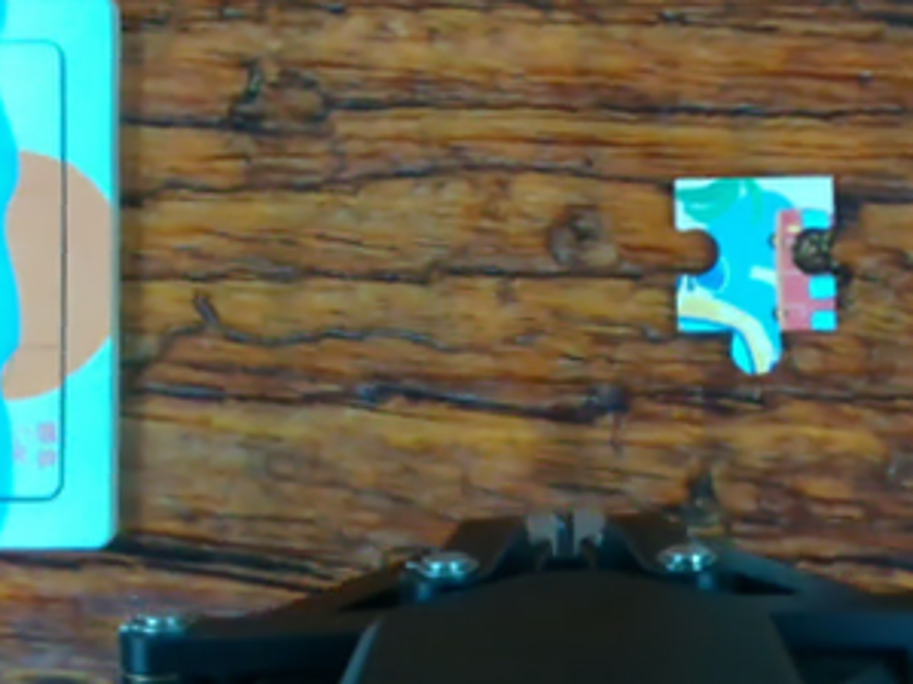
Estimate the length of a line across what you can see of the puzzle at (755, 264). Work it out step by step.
Actual span: about 5.1 cm
Edges: (753, 177), (759, 373)
Span in the image = sqrt((759 - 753)^2 + (373 - 177)^2) = 196 px
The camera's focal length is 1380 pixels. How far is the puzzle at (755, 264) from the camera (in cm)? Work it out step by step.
Depth = focal length * actual span / span in the image = 1380 * 5.1 / 196 = 35.9 cm
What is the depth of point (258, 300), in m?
0.373
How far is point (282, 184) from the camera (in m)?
0.373
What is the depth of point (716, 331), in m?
0.362
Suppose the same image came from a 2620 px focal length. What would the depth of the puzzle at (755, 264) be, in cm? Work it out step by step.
Depth = focal length * actual span / span in the image = 2620 * 5.1 / 196 = 68.2 cm
